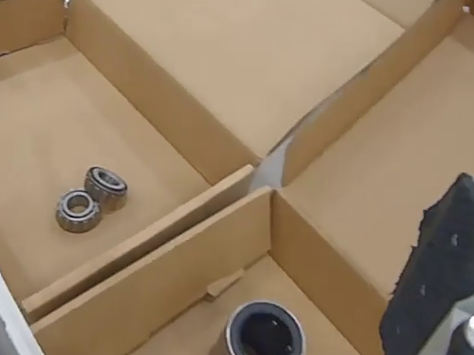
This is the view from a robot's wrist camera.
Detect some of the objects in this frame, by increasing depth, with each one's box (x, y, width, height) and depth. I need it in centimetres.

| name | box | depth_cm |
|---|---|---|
| metal roller bearing | [84, 166, 44, 47] | 38.1 |
| metal roller bearing | [56, 189, 47, 45] | 39.1 |

